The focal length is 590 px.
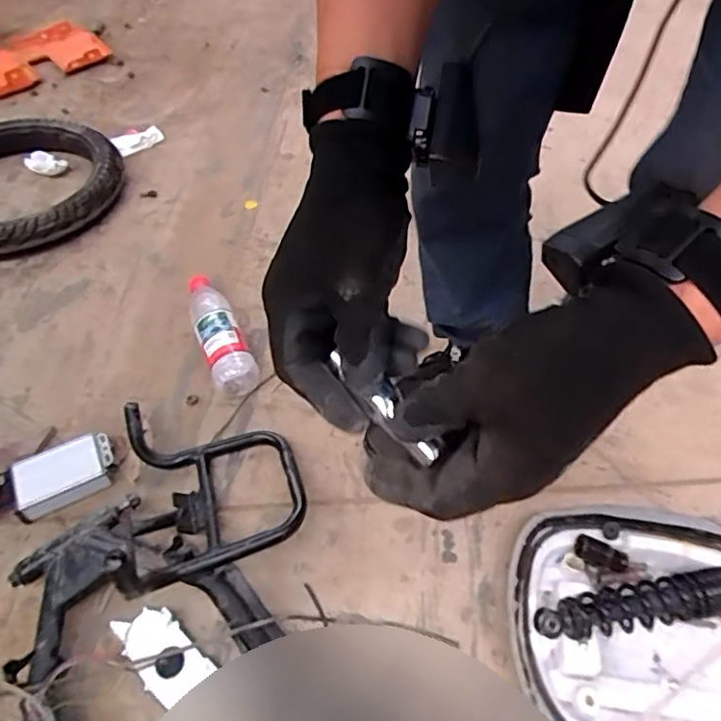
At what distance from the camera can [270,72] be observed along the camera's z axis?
1.400 metres

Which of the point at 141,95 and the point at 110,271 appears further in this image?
the point at 141,95

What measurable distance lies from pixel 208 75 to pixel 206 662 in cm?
127.6

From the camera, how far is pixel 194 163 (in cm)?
121.8

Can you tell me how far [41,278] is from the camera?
3.336 ft

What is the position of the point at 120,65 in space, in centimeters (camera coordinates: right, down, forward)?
(-60.0, -74.3, 144.0)

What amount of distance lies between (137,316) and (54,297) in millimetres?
149

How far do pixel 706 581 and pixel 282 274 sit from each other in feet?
2.061

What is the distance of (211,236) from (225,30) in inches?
32.57

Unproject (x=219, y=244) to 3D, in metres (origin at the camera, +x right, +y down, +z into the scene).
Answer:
(-0.249, -0.212, 1.053)

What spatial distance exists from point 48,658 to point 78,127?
1.035 m

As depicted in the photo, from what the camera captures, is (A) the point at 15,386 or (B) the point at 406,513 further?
(A) the point at 15,386

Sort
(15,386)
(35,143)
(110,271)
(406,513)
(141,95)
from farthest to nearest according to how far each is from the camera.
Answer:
(141,95) → (35,143) → (110,271) → (15,386) → (406,513)

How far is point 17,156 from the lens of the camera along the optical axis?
1.189m

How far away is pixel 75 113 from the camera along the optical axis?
1305 mm

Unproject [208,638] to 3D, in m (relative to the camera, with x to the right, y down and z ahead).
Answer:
(-0.168, 0.306, 0.715)

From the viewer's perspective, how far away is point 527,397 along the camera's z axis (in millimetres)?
261

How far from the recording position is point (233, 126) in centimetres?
129.3

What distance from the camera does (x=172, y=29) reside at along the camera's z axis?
5.126 ft

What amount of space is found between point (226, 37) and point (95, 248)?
0.815m

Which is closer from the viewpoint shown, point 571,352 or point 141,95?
point 571,352

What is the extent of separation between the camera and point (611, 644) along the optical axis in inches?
27.11

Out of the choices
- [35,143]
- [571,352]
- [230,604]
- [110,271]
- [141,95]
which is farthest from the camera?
[141,95]
